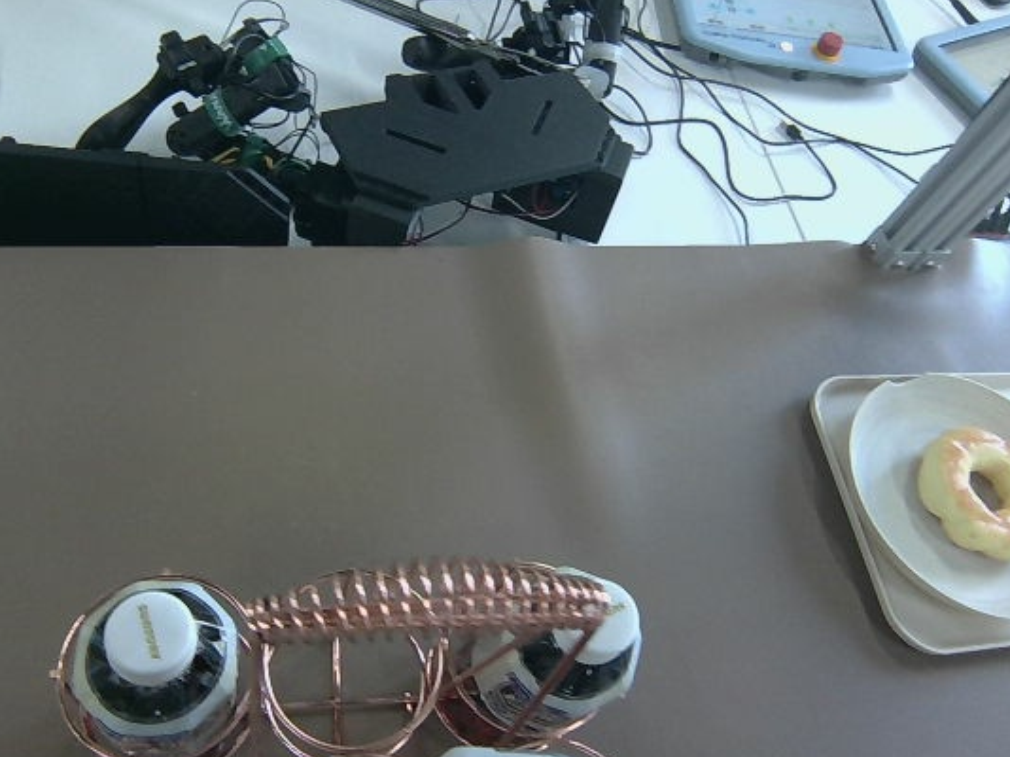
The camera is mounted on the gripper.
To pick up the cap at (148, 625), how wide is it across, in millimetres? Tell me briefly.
Around 30mm, I'd say.
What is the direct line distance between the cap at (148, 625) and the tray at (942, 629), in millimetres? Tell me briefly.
Roughly 544mm.
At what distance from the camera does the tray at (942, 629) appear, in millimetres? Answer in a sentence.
I'd say 608mm.
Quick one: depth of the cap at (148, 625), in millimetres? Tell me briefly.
Roughly 301mm from the viewpoint.
